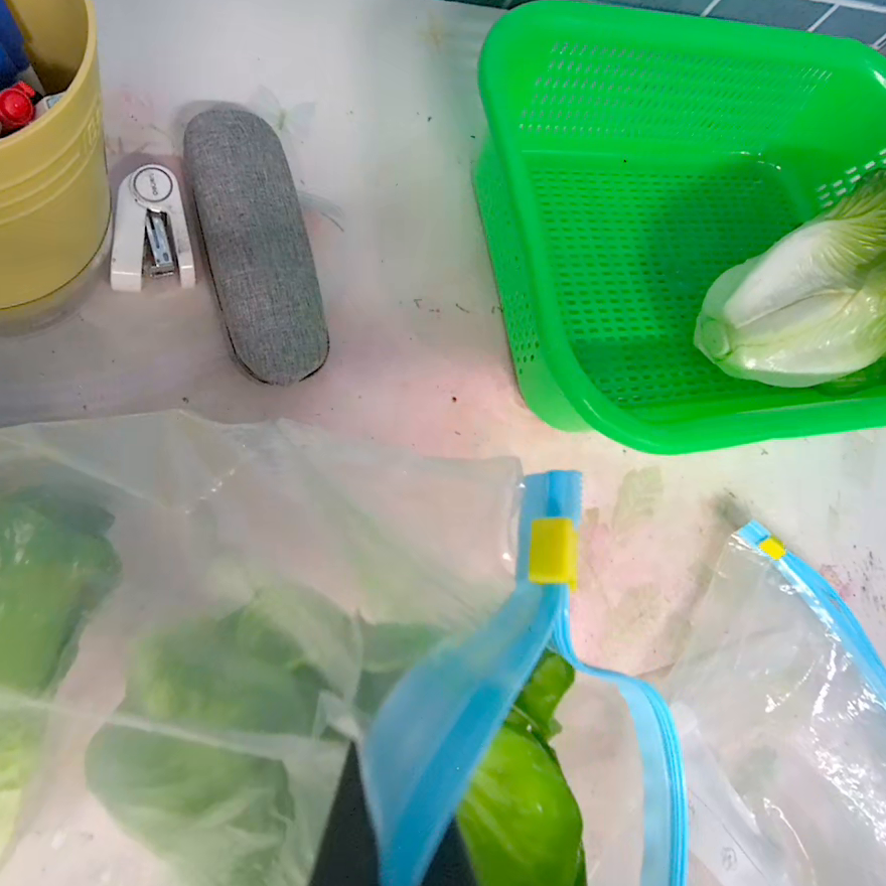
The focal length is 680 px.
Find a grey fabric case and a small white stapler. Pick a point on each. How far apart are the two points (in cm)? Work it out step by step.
Grey fabric case: pixel (233, 162), depth ≈ 39.0 cm
Small white stapler: pixel (152, 225), depth ≈ 37.2 cm
Offset across the image ≈ 5.4 cm
Depth offset = 39.0 - 37.2 = 1.8 cm
Total distance = √(offset across the image² + depth offset²) = √(5.4² + 1.8²) = 5.7 cm
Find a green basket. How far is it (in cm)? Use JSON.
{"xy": [683, 137], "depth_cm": 53.8}
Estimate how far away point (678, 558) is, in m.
0.43
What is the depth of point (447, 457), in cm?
40.0
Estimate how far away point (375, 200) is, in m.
0.45
